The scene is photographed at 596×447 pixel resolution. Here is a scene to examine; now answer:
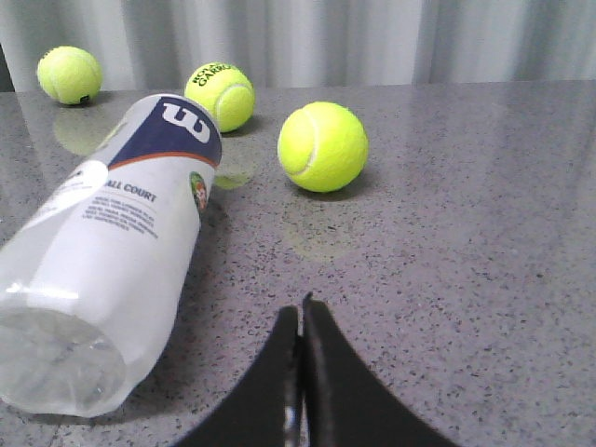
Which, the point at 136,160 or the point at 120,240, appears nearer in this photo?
the point at 120,240

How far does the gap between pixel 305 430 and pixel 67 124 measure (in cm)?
49.2

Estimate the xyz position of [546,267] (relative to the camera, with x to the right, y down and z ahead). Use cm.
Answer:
(14.8, 3.2, 27.3)

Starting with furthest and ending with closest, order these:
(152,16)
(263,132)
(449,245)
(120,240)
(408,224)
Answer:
1. (152,16)
2. (263,132)
3. (408,224)
4. (449,245)
5. (120,240)

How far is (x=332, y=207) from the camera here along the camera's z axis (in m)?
0.337

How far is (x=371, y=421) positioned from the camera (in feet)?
0.218

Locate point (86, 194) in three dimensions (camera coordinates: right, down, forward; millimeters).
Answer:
(-91, -8, 201)

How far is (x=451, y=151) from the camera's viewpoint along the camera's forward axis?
42.6 centimetres

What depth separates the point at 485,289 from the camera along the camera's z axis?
25.7 cm

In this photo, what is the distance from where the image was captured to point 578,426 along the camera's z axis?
0.184 metres

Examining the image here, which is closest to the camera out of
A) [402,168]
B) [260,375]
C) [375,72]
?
[260,375]

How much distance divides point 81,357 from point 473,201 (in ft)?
0.919

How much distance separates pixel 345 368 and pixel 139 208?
14.7 centimetres

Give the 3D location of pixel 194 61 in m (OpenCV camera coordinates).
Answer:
(-0.140, -0.209, 0.640)

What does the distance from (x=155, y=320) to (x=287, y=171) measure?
186mm

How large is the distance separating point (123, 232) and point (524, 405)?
0.181 m

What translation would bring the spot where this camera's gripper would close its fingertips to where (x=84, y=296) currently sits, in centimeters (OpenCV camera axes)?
(-7.6, -0.3, 4.3)

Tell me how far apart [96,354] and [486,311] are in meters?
0.187

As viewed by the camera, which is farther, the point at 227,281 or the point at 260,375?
the point at 227,281

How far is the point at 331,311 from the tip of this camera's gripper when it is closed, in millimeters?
128

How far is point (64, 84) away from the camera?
1.709 ft

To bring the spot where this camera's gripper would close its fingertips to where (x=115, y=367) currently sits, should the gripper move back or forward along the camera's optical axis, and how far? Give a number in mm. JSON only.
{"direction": "forward", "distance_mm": 54}

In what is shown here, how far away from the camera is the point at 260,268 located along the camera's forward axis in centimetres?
27.4

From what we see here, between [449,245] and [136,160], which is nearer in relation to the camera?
[136,160]

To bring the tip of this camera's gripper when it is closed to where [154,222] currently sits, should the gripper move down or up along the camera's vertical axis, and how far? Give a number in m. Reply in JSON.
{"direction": "up", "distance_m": 0.028}

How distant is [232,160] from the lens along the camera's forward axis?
0.413 meters

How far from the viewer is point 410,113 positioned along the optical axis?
0.526m
